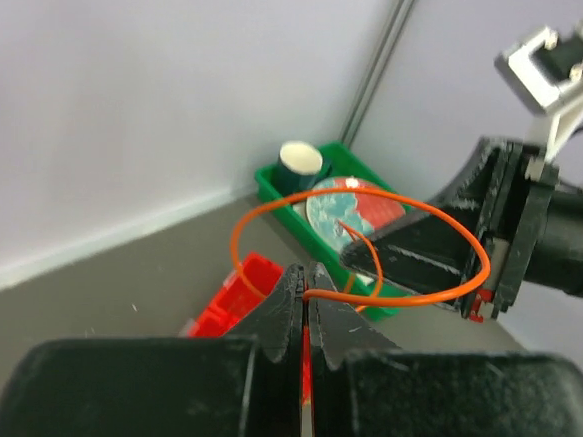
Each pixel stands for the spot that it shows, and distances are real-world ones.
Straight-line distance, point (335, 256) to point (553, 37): 0.51 m.
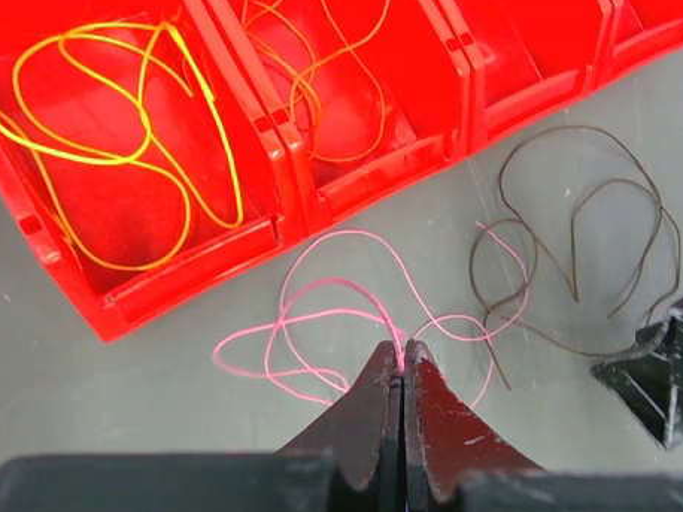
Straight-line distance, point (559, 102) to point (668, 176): 0.14 m.
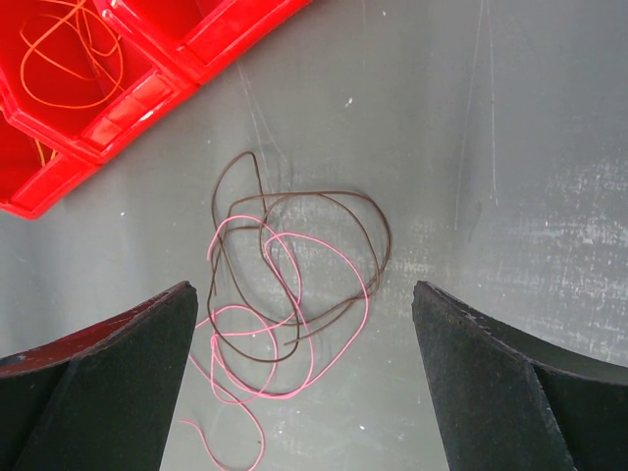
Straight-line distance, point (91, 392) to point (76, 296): 0.40 m.
